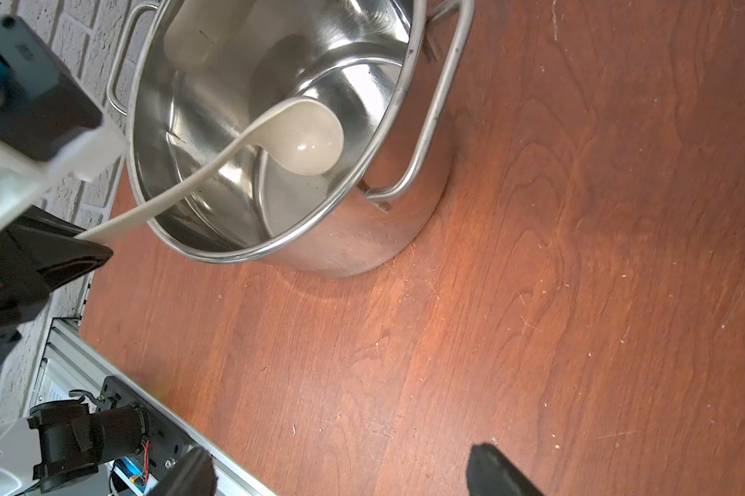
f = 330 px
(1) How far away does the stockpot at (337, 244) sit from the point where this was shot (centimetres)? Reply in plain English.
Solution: The distance between the camera and the stockpot at (337, 244) comes out to 25.6cm.
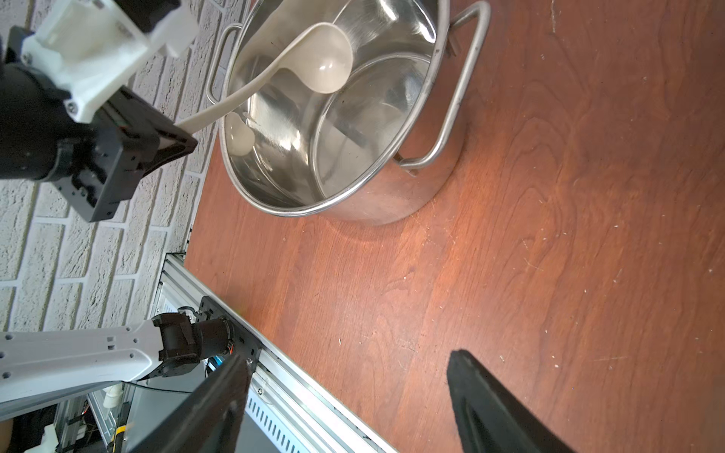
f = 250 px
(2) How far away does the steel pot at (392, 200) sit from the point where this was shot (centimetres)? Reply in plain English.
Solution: The distance between the camera and the steel pot at (392, 200) comes out to 26.4cm.
